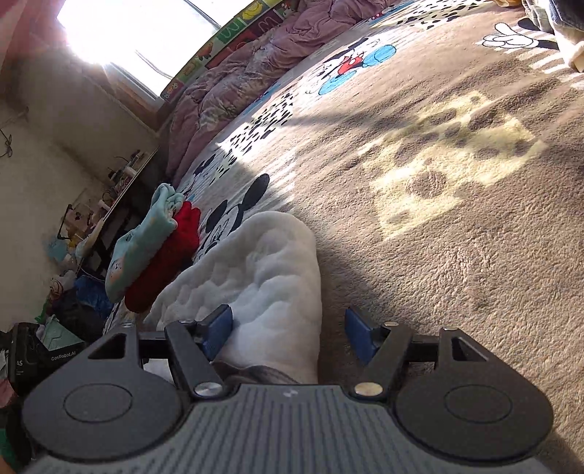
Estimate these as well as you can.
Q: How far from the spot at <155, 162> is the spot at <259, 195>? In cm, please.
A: 180.1cm
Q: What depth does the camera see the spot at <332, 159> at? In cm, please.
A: 28.7cm
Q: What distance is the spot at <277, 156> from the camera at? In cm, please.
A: 40.5cm
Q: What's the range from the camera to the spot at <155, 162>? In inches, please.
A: 70.3in
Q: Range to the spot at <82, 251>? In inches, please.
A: 44.0in
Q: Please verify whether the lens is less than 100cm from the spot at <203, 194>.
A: yes
